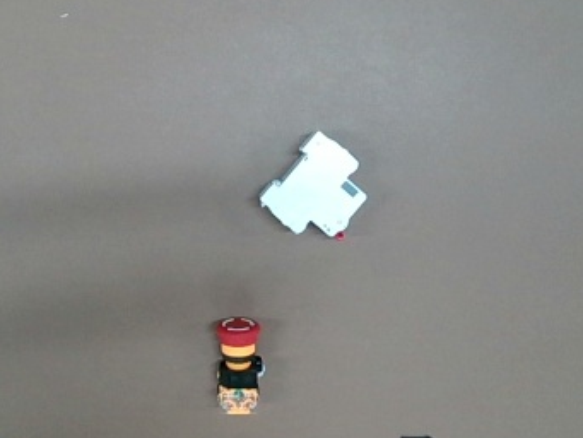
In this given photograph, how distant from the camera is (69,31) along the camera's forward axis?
53.6cm

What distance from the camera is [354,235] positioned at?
0.578 meters

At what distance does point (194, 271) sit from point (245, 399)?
0.117 metres

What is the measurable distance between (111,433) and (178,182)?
0.766 ft

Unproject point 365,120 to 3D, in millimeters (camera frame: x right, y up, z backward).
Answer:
(62, 83, -567)

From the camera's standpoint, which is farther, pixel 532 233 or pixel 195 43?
pixel 532 233

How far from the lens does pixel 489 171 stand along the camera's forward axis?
58.1 cm

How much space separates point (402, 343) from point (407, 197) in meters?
0.129

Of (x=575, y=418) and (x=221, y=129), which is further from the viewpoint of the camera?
(x=575, y=418)

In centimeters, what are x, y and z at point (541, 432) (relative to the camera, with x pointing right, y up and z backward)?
(22.6, -19.3, -61.6)

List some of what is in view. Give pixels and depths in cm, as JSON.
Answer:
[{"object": "white block", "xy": [315, 185], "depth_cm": 53.6}]

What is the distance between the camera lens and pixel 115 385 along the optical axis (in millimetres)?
578

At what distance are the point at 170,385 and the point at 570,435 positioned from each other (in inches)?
14.40

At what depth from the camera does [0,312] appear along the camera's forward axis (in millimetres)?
561

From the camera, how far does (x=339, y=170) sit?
0.536m

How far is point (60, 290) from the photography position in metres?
0.563

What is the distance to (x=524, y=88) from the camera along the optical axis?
22.61 inches
